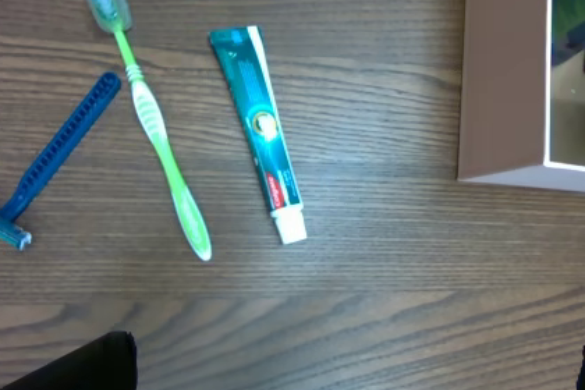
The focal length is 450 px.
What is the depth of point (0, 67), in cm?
26.7
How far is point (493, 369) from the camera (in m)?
0.330
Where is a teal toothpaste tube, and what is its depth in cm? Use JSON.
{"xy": [237, 42], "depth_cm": 29.2}
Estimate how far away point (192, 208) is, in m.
0.278
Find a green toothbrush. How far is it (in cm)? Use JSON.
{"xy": [106, 0], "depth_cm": 26.3}
